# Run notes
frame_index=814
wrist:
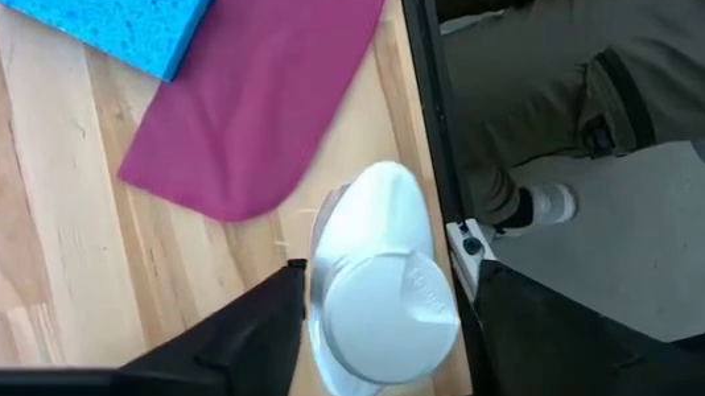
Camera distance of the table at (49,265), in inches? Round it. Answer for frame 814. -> 9
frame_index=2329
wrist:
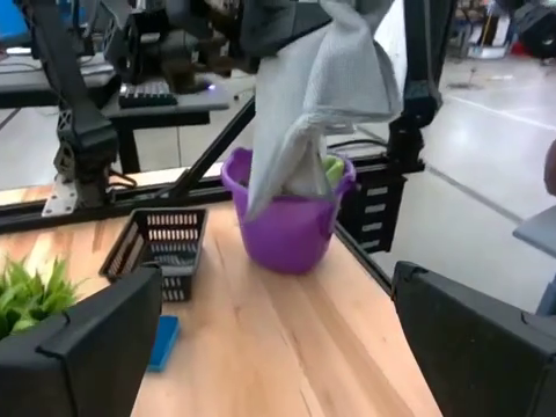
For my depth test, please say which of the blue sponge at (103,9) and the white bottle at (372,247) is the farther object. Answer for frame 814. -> blue sponge
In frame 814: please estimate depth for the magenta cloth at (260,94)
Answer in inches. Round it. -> 10
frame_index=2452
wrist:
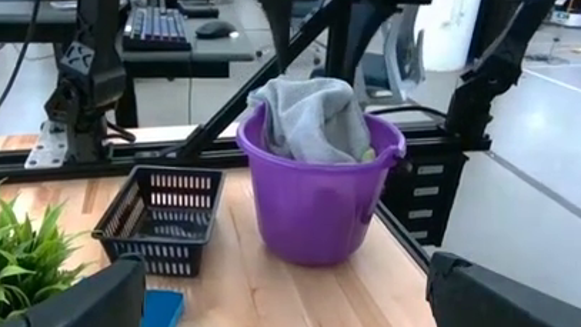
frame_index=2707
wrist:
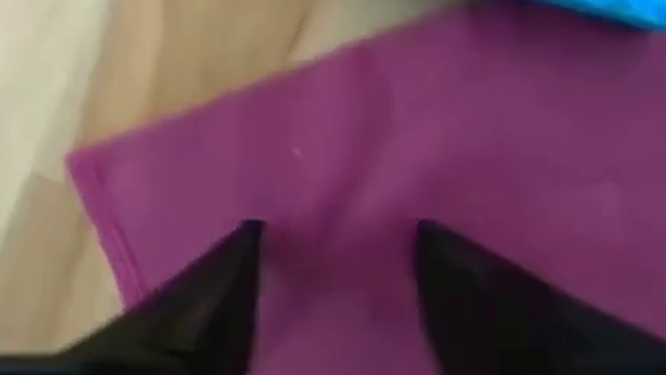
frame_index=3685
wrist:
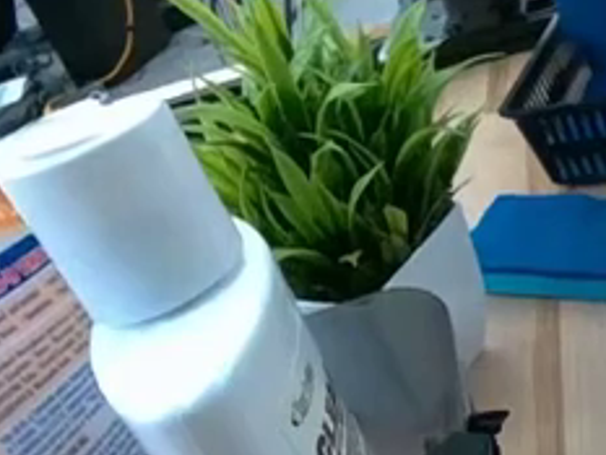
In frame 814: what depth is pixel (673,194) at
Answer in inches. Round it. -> 45
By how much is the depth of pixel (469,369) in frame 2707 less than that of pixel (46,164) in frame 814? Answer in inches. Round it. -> 6
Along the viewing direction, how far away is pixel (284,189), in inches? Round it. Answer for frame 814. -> 10
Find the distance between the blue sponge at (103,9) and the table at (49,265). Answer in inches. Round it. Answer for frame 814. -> 6
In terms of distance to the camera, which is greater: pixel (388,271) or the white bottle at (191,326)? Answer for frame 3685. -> pixel (388,271)
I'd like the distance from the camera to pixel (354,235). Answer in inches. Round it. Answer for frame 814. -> 4
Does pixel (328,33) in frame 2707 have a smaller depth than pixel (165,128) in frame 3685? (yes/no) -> Yes.
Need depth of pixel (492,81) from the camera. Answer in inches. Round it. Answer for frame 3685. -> 23
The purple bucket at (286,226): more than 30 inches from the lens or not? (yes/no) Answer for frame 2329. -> No.
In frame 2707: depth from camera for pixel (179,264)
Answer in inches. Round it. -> 5
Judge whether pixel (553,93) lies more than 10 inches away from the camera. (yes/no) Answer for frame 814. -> Yes.
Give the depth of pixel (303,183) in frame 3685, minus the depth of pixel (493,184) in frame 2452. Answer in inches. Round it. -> -90
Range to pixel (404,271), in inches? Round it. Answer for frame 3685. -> 12
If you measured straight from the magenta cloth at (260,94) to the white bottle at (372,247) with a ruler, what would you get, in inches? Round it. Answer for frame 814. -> 7
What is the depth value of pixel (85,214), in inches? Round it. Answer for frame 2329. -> 23
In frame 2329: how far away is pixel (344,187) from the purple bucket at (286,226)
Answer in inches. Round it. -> 3
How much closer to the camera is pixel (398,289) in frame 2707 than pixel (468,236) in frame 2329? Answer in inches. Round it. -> 79
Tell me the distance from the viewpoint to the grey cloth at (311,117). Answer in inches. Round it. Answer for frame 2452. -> 18
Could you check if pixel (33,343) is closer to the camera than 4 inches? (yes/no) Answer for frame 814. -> No.
